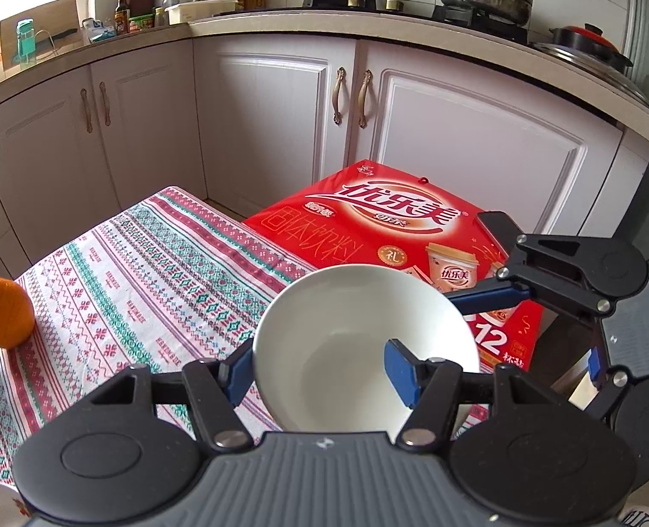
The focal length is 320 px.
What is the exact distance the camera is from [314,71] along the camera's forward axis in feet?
2.187

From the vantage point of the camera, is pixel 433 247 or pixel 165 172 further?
pixel 165 172

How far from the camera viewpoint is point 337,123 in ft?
2.367

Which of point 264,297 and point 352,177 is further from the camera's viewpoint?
point 352,177

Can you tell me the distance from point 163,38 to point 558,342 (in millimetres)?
1388

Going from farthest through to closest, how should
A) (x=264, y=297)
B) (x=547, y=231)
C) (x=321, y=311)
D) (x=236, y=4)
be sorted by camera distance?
(x=236, y=4)
(x=547, y=231)
(x=264, y=297)
(x=321, y=311)

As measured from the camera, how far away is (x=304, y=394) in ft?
0.494

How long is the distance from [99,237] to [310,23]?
0.599 metres

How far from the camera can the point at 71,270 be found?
33.1 centimetres

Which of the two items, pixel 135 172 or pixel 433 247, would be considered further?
pixel 135 172

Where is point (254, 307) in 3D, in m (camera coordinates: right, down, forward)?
(-0.073, 0.045, 0.322)

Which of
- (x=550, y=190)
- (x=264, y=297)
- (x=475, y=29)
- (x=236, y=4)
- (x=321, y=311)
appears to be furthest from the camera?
(x=236, y=4)

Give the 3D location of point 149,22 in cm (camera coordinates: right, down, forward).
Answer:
(-68.7, -95.4, 84.1)

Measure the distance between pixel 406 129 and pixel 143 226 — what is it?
558 mm

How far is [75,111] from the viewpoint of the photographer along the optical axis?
0.621m

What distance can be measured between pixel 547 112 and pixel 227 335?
0.638 metres

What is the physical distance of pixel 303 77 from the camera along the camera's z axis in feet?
2.271

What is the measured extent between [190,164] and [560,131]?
1.162 meters

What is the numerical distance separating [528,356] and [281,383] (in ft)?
1.039

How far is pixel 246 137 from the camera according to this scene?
0.935 m

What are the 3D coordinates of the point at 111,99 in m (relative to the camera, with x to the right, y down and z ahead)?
(-0.635, -0.494, 0.698)

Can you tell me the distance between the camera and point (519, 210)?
1.918ft

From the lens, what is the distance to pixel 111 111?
28.42 inches
